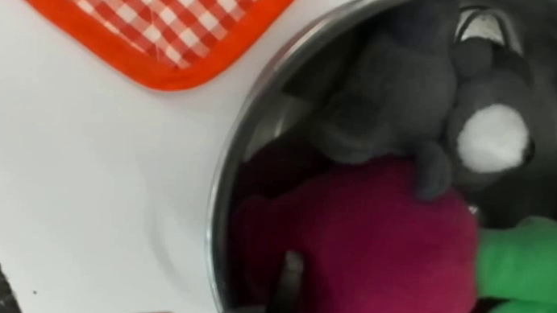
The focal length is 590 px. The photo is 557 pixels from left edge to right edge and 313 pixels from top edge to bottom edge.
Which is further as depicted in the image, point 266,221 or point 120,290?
point 120,290

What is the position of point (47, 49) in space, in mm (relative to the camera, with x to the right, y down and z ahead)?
(-66, -31, 188)

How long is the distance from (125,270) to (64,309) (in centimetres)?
2.5

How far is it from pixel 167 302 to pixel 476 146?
117 millimetres

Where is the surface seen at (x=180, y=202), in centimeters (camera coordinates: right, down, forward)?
(-3.2, 1.5, 20.0)

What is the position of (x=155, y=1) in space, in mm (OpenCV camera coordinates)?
(-35, -45, 183)

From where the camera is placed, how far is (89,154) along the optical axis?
0.20 meters

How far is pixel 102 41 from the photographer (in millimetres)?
185

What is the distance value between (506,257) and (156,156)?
0.11 meters

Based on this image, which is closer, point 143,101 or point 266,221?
point 266,221

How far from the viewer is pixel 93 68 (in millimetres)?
189

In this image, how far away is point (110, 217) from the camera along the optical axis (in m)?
0.20

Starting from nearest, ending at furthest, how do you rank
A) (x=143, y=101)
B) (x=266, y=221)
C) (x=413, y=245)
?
(x=413, y=245) → (x=266, y=221) → (x=143, y=101)

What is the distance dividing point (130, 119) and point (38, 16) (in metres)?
0.04

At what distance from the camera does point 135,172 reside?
7.77 inches

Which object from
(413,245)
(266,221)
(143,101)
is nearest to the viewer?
(413,245)

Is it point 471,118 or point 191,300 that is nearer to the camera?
point 471,118

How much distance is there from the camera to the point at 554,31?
6.57 inches

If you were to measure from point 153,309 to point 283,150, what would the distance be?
0.245ft

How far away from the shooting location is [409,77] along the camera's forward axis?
0.549 ft

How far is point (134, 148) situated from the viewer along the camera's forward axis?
0.20 meters

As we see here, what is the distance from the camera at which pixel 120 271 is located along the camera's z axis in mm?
206

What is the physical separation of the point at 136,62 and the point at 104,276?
0.238 ft
